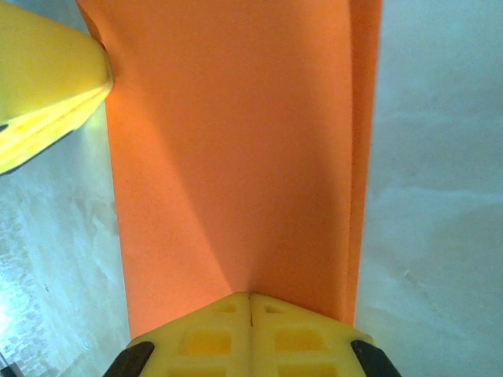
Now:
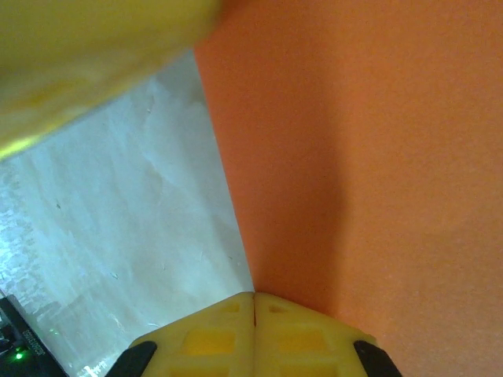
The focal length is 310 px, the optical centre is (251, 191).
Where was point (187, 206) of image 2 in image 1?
[106, 295]
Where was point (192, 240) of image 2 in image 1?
[113, 318]
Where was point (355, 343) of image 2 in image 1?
on the gripper
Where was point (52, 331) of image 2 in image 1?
out of view
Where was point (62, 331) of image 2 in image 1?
out of view
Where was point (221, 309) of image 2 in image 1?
on the gripper
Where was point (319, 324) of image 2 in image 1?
on the gripper
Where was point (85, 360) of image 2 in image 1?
out of view
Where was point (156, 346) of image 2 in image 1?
on the gripper
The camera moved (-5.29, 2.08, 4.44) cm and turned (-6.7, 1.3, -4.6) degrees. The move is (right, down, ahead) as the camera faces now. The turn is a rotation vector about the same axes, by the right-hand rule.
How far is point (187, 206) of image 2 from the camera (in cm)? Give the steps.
In image 1: (106, 295)
Lens distortion: small
Corrected for the turn = (106, 295) rotated by (6.7, -1.3, 4.6) degrees = (95, 245)
Shift in x = 95 - 187 = -92 px
Pixels from centre = 95 - 251 = -156 px
Depth = (focal length * move right - pixels from centre * move ahead) / shift = (310 * (-5.29) - (-156) * 4.44) / (-92) = (-1639.9 - (-692.64)) / (-92) = -947.26 / (-92) = 10.3 cm
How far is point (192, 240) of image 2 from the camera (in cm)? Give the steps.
In image 1: (113, 318)
Lens distortion: small
Corrected for the turn = (113, 318) rotated by (6.7, -1.3, 4.6) degrees = (102, 267)
Shift in x = 102 - 192 = -90 px
Pixels from centre = 102 - 251 = -149 px
Depth = (focal length * move right - pixels from centre * move ahead) / shift = (310 * (-5.29) - (-149) * 4.44) / (-90) = (-1639.9 - (-661.56)) / (-90) = -978.34 / (-90) = 10.9 cm
